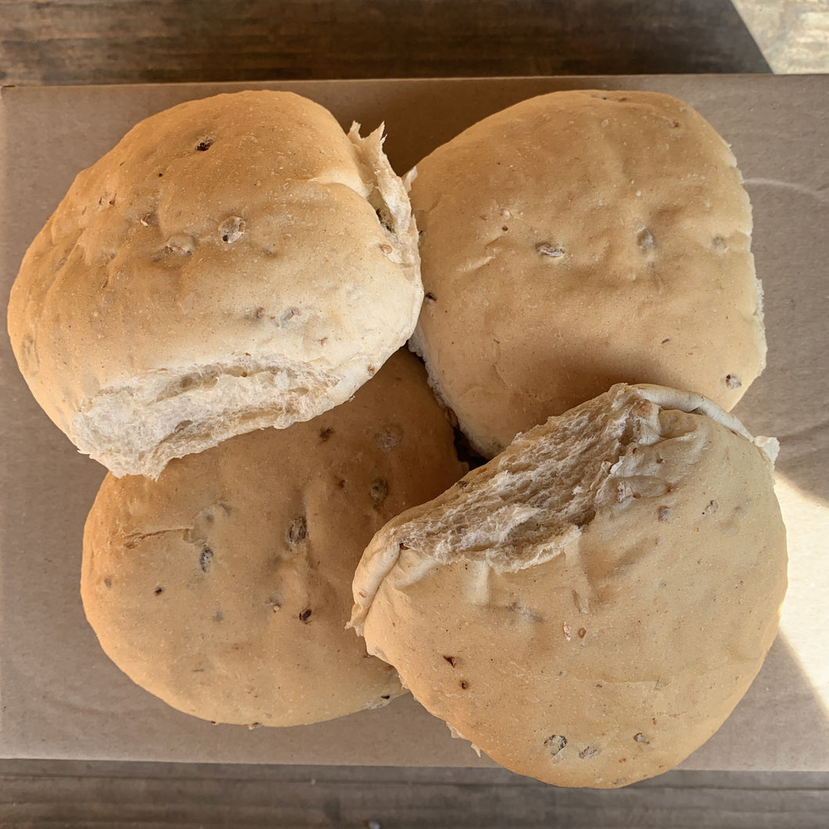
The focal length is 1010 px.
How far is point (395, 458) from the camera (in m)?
0.277
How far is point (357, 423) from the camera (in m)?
0.279
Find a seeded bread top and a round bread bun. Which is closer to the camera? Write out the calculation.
Seeded bread top: at (583, 260), depth ≈ 25.1 cm
Round bread bun: at (587, 590), depth ≈ 22.7 cm
Depths: 22.7 < 25.1
Answer: round bread bun
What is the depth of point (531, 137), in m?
0.265
